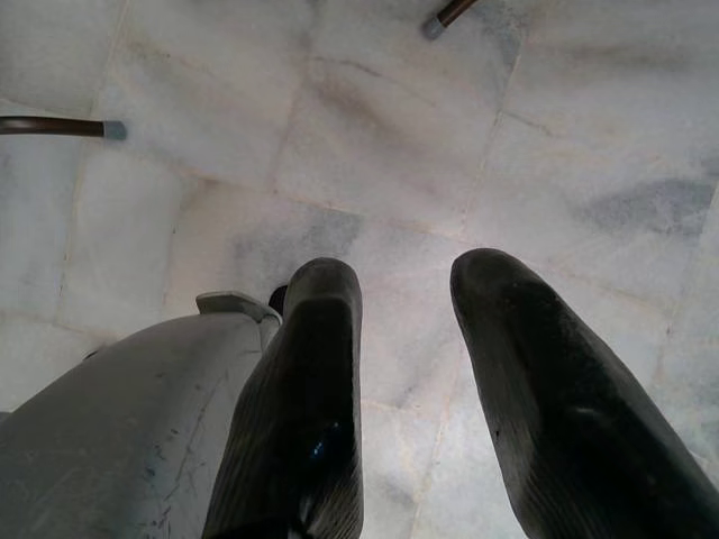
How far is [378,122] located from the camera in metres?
0.62

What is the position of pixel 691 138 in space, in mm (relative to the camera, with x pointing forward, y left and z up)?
(636, -471, 179)

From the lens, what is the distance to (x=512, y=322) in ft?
0.23

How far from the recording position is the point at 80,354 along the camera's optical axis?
63.2cm

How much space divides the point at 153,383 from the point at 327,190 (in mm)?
499

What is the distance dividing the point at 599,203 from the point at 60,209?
0.75 metres

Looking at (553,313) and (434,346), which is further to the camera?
(434,346)

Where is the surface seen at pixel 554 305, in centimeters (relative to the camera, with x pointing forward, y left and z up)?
(7.0, -3.0, -0.6)

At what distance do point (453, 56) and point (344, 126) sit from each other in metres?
0.18

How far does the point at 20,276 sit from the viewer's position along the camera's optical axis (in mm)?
629

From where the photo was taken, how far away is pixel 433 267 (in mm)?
629

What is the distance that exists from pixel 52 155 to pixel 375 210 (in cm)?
45.2

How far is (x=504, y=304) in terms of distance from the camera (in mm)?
73

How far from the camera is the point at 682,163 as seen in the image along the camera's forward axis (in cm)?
63.6

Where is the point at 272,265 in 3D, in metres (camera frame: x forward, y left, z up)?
(0.625, 0.118, -0.001)

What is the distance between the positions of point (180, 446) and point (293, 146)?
538 millimetres

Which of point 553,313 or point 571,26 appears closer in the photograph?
point 553,313

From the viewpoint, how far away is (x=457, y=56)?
61.6cm

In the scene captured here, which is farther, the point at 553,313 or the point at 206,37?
the point at 206,37

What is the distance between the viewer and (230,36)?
616 millimetres

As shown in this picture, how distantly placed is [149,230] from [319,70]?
32.0 cm
